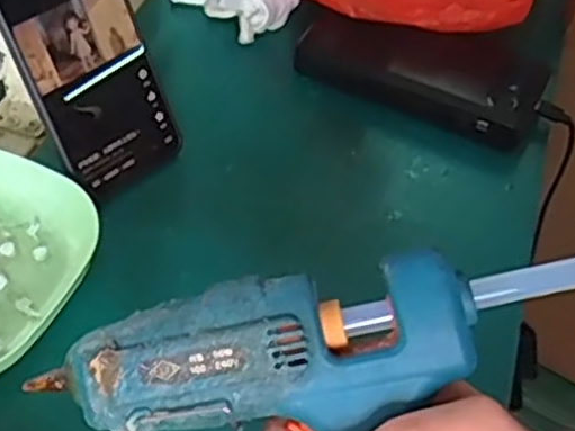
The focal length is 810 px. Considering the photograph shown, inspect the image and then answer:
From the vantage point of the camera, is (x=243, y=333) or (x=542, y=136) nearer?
(x=243, y=333)

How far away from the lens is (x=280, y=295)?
1.019ft

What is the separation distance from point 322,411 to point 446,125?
272mm

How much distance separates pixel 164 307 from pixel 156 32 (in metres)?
0.34

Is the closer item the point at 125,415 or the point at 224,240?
the point at 125,415

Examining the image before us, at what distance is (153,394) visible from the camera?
31.0 centimetres

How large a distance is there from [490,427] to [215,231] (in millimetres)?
220

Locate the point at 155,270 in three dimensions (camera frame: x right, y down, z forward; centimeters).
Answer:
(-7.4, 3.1, 44.5)

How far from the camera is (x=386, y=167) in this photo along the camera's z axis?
522mm

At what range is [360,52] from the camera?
0.56 metres

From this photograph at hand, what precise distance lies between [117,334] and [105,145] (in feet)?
0.59

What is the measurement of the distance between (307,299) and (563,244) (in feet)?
1.60

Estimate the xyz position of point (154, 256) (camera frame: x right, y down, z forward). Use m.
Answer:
(-0.075, 0.023, 0.451)

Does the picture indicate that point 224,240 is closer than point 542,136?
Yes

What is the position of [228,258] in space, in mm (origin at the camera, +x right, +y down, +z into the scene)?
(-34, 24, 461)

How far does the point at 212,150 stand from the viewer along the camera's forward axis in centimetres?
50.9

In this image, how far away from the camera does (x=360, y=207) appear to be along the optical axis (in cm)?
50.1

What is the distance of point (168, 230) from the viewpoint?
464 millimetres

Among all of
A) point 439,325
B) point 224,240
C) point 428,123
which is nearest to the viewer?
point 439,325

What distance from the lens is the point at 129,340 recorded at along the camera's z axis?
31.3cm

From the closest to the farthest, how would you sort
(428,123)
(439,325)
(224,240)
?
(439,325) → (224,240) → (428,123)

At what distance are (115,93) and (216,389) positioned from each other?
0.22 meters

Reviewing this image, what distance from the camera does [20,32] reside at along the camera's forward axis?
0.42m
